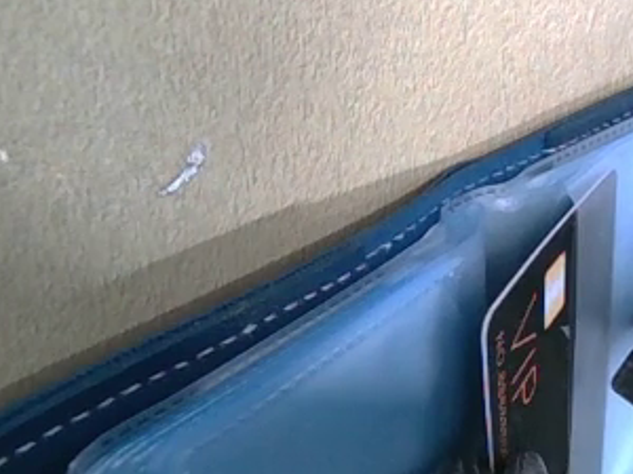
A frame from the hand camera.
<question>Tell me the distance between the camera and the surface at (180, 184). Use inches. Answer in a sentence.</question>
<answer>Looking through the camera, the surface at (180, 184) is about 4.3 inches away.</answer>
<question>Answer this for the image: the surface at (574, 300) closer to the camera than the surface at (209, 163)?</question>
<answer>No</answer>
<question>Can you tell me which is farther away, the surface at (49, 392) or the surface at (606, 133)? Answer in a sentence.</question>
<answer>From the camera's viewpoint, the farther of the surface at (49, 392) and the surface at (606, 133) is the surface at (606, 133).</answer>
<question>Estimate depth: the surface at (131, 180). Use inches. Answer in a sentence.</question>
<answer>The depth of the surface at (131, 180) is 4.2 inches.</answer>
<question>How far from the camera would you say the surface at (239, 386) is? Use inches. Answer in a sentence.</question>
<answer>From the lens, the surface at (239, 386) is about 4.3 inches away.</answer>
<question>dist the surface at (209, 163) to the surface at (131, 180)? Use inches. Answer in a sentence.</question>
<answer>Going straight from the surface at (209, 163) to the surface at (131, 180) covers 0.4 inches.</answer>
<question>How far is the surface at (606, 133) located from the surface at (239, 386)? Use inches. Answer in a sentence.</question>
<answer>The surface at (606, 133) and the surface at (239, 386) are 3.2 inches apart.</answer>
